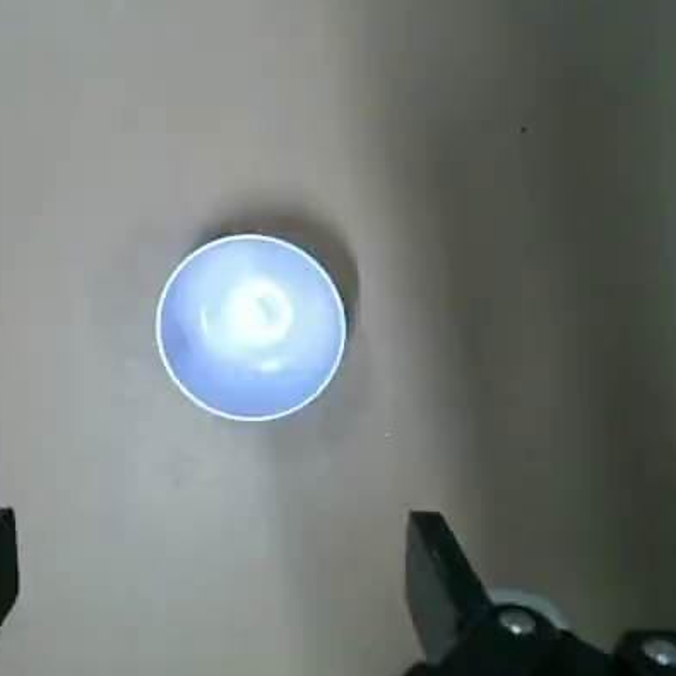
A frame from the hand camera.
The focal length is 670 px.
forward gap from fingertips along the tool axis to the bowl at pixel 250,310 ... 14.1 in
